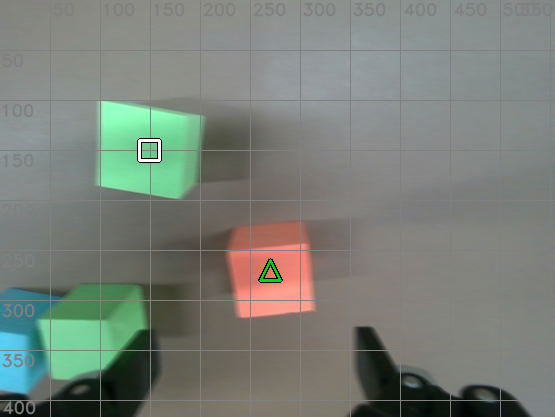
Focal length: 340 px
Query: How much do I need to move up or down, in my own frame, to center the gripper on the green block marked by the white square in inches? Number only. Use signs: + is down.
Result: -3.6
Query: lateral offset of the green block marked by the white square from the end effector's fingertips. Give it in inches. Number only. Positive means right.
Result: -3.1
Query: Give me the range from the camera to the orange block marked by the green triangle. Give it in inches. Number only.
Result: 10.4
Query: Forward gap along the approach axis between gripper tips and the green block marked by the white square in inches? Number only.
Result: 3.3
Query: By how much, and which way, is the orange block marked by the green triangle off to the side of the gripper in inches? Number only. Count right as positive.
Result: 0.2
